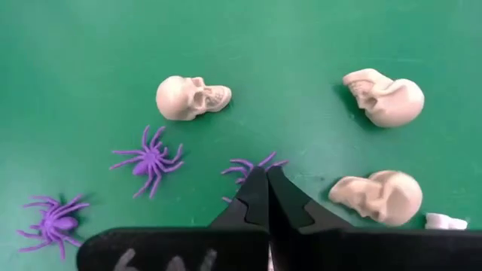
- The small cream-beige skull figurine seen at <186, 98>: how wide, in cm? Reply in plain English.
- Edge to edge, the small cream-beige skull figurine seen at <186, 98> spans 1.8 centimeters.
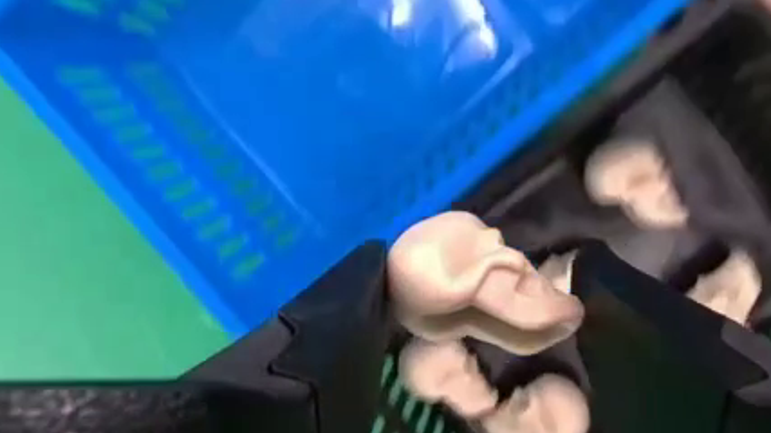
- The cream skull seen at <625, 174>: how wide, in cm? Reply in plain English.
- Edge to edge, the cream skull seen at <625, 174> spans 2.1 centimeters.
